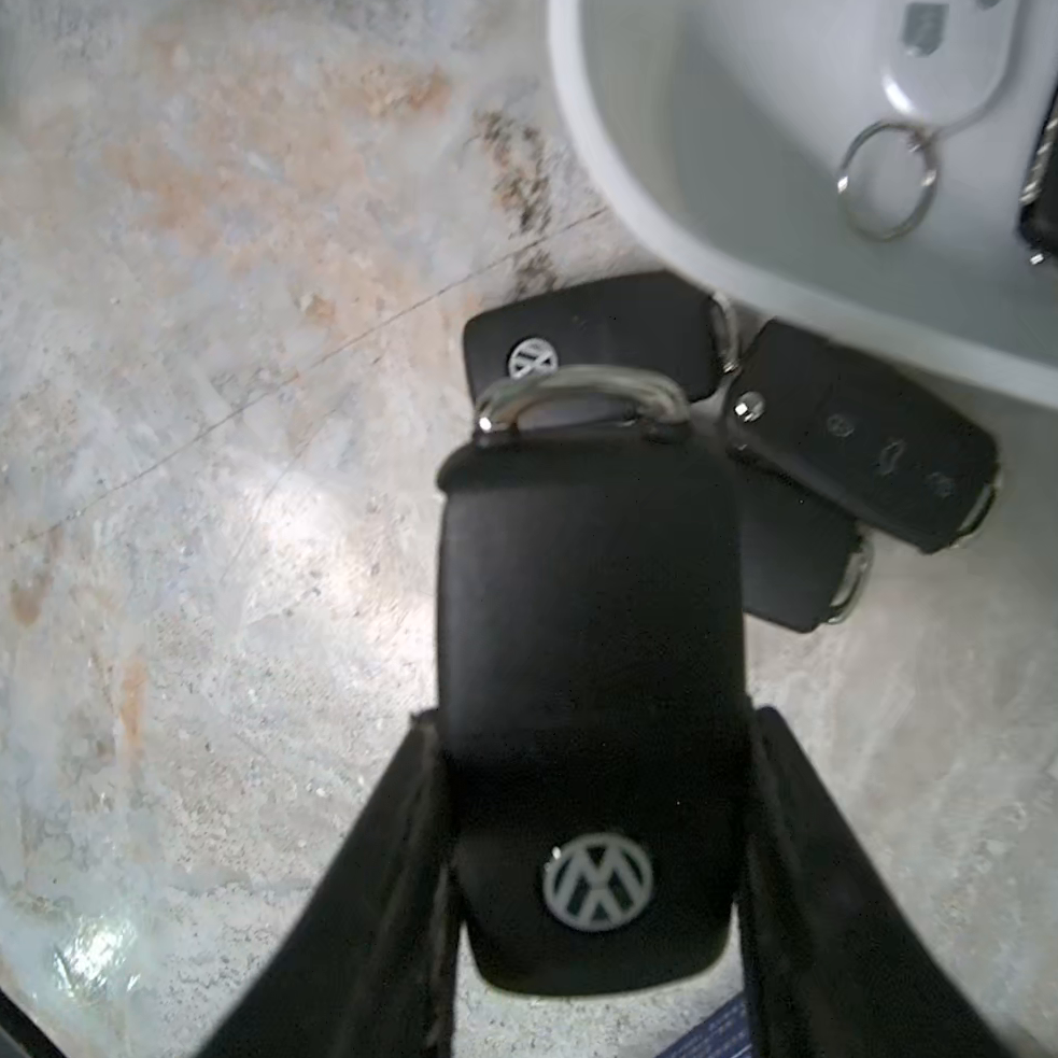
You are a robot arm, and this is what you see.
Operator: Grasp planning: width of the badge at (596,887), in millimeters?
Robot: Roughly 12 millimeters.
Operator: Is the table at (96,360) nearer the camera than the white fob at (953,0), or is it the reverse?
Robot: The white fob.
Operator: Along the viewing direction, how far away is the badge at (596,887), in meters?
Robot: Roughly 0.076 meters.
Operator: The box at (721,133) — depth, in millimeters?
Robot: Roughly 191 millimeters.
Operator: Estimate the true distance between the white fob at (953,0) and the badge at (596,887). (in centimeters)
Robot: Roughly 19.7 centimeters.
